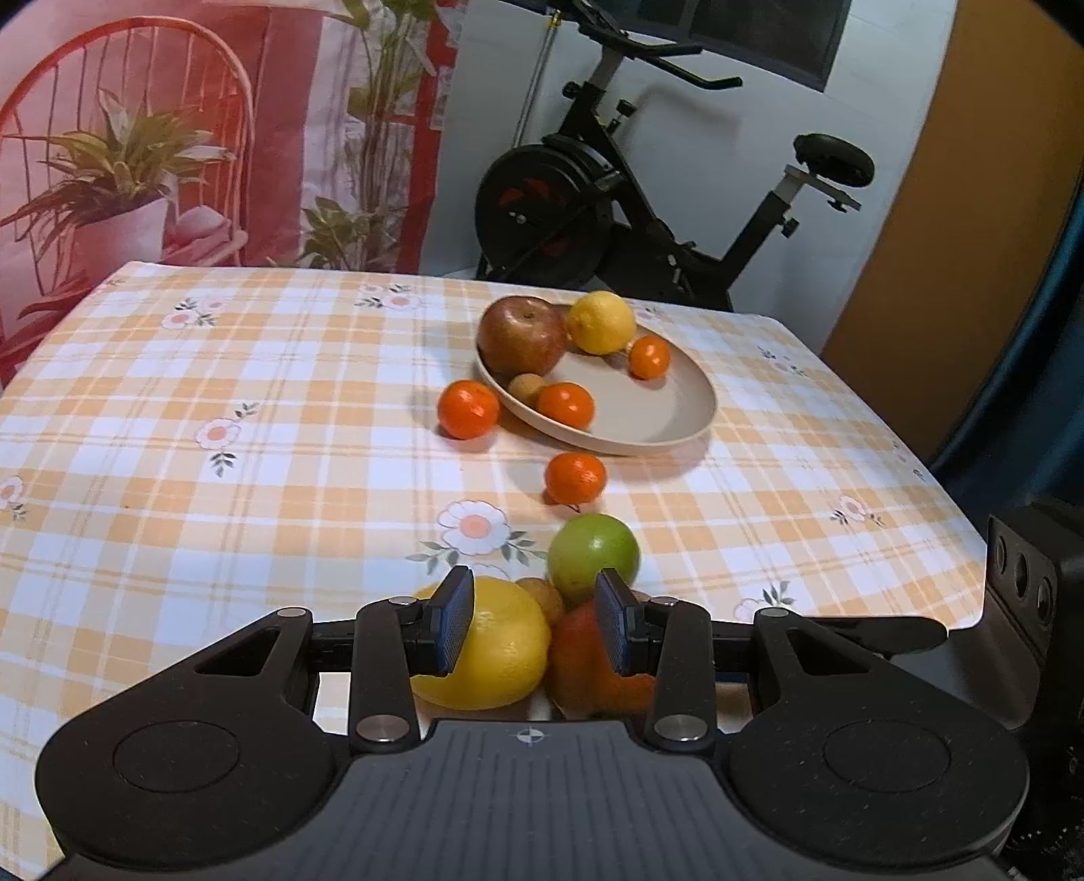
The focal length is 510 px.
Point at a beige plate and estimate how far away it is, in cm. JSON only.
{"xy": [649, 417], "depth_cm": 38.6}
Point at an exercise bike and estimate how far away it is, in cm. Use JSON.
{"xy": [547, 228], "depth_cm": 134.9}
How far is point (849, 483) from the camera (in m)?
0.390
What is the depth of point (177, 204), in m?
0.478
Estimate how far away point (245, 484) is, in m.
0.258
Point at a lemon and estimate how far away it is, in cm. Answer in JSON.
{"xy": [600, 322], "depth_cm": 40.4}
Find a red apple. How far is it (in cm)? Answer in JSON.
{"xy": [521, 331], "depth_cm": 34.2}
